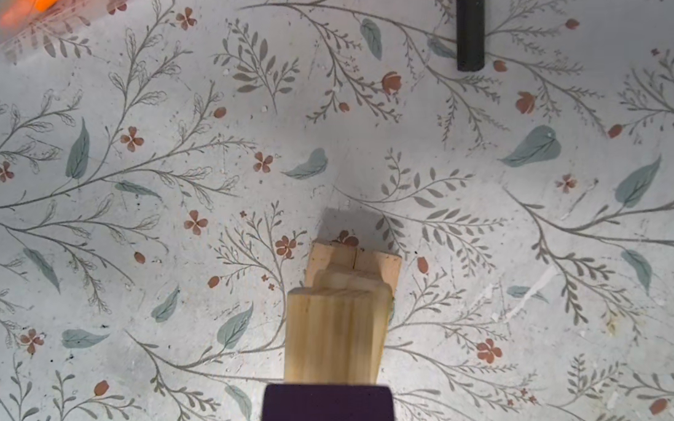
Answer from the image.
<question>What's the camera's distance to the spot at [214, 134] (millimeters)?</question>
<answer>256 millimeters</answer>
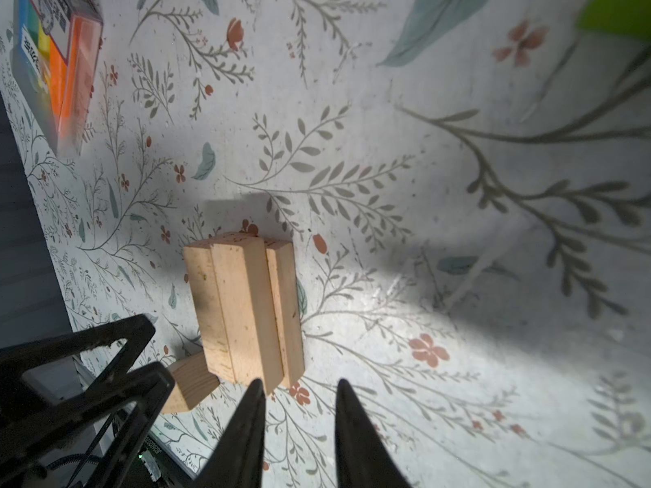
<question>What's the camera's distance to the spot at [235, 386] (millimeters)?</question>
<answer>206 millimeters</answer>
